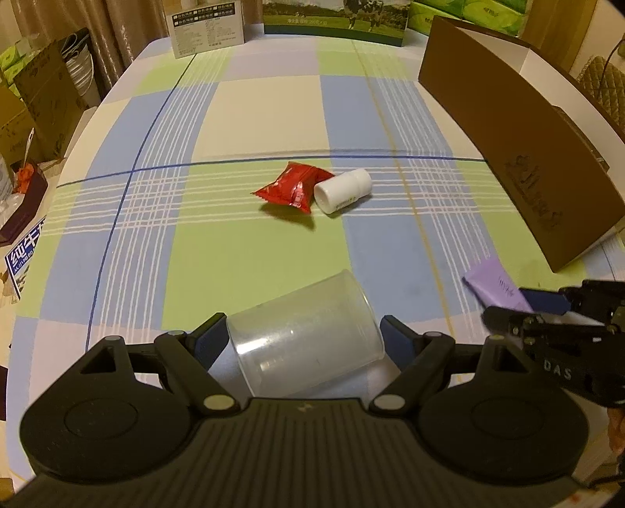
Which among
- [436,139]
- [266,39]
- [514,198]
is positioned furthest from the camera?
[266,39]

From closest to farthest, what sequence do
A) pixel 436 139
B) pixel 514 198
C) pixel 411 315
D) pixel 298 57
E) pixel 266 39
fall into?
pixel 411 315
pixel 514 198
pixel 436 139
pixel 298 57
pixel 266 39

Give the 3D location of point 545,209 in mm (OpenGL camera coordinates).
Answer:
(242, 40, -217)

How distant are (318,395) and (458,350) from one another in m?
0.112

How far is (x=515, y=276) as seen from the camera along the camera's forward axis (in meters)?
0.219

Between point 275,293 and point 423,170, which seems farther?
point 423,170

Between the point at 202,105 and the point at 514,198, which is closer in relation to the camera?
the point at 514,198

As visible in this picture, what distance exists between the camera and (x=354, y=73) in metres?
0.372

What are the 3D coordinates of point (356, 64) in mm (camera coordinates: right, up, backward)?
(80, 290, -388)

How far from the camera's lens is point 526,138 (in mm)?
217

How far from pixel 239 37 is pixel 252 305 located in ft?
1.562

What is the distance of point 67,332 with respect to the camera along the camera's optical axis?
0.182m

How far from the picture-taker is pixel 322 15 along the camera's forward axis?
40.8 cm

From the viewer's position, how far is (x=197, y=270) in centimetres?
21.8

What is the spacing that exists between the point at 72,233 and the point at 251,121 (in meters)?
0.236

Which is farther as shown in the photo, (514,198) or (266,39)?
(266,39)

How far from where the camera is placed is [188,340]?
102 mm

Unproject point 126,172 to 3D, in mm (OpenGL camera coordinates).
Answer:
(-198, 84, -272)

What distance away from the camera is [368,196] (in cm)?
25.9

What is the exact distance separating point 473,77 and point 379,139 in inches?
5.89

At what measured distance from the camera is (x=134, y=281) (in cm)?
21.0

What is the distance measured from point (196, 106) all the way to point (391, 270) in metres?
0.308

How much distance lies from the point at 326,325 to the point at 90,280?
216mm
